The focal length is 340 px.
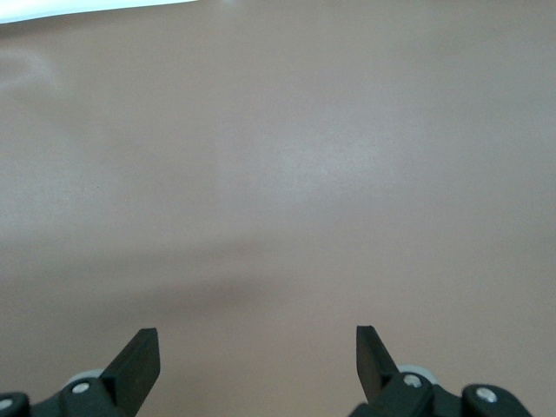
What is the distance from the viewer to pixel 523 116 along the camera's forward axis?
63.7 centimetres

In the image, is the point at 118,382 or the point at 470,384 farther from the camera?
the point at 470,384

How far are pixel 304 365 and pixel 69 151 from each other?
608mm

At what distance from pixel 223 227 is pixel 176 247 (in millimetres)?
98

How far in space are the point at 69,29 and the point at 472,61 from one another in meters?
0.757

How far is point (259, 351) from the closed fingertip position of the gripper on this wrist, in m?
0.538

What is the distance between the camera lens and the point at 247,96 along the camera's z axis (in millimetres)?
626

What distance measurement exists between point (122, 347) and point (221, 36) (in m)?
0.621

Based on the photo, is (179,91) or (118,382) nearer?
(118,382)

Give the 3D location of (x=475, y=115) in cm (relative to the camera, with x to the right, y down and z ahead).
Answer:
(37.3, -17.9, 63.6)

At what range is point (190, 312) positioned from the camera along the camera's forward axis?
650 millimetres

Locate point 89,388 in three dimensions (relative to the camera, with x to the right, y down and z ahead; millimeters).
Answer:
(-61, 58, 107)

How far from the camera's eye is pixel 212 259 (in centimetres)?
64.4

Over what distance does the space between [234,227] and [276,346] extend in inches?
9.75

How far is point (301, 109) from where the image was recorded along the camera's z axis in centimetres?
62.9

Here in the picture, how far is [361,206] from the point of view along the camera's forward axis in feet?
2.103

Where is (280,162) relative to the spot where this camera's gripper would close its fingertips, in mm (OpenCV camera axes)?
(11, -148, 470)

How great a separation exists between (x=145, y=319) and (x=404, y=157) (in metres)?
0.586

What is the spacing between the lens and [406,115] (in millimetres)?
633

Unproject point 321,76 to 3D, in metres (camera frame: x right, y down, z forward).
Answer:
(0.076, -0.250, 0.627)

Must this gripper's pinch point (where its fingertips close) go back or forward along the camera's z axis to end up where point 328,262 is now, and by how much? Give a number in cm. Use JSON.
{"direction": "forward", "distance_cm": 48.4}

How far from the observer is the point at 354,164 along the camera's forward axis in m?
0.636

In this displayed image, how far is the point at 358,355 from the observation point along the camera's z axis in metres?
0.157

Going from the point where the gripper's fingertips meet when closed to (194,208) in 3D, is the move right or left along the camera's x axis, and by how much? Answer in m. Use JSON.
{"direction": "left", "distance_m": 0.152}
